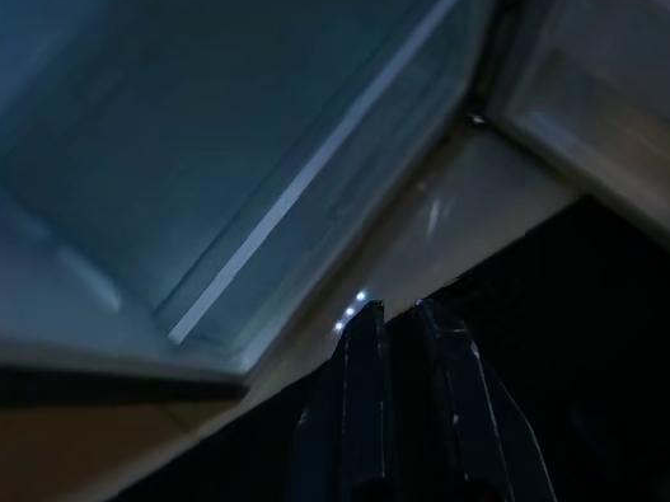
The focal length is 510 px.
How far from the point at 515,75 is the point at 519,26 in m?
0.079

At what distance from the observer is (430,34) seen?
1.551ft

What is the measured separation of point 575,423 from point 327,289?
1.155 ft

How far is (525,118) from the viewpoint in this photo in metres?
0.641

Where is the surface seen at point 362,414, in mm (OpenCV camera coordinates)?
(4, 24, 75)

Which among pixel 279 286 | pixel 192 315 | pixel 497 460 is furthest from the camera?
pixel 279 286

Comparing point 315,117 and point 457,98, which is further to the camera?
point 457,98

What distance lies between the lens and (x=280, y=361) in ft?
2.216

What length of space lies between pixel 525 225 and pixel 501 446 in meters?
0.661

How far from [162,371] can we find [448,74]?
0.456 meters

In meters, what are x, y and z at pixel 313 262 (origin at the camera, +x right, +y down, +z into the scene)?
(-0.025, 0.014, 0.628)

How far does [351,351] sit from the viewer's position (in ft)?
0.289

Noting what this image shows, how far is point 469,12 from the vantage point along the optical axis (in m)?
0.526

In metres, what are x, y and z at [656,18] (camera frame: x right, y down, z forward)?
(0.257, -0.186, 0.397)

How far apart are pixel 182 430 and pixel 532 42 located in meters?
0.623

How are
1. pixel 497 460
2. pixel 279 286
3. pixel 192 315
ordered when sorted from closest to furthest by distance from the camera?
pixel 497 460 → pixel 192 315 → pixel 279 286

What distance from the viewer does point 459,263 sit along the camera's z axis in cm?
68.1

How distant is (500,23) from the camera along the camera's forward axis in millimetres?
544

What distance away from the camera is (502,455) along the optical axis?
0.215 ft

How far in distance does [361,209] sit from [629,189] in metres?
0.323

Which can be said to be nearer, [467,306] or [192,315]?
[192,315]

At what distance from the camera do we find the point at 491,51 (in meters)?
0.598
